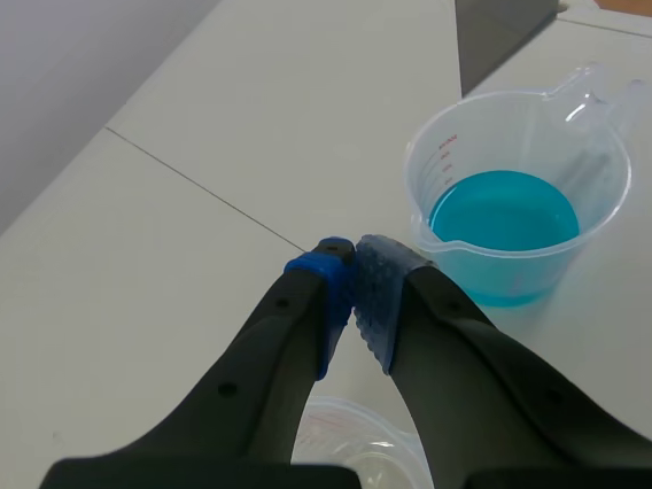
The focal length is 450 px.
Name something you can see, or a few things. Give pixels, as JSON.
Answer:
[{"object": "blue beaker", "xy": [517, 198]}]

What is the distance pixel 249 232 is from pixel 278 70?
0.552 ft

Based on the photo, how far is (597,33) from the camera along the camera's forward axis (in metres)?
0.330

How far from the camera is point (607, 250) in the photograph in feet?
0.846

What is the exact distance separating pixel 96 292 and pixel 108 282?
1.2cm

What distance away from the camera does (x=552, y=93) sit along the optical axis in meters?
0.219

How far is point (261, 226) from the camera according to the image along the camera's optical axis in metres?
0.336

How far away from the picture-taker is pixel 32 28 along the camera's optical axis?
479 millimetres

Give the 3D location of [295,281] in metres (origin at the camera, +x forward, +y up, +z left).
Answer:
(0.093, -0.008, 0.006)

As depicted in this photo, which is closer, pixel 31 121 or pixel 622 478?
pixel 622 478

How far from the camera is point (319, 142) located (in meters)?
0.357

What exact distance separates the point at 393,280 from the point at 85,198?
393 mm

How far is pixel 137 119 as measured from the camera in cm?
43.8

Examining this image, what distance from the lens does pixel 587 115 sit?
21.8 centimetres

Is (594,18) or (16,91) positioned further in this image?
(16,91)

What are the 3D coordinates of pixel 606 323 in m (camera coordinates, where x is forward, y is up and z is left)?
(0.241, -0.042, -0.149)

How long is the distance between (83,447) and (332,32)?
1.279 feet

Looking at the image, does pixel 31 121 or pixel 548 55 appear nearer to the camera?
pixel 548 55
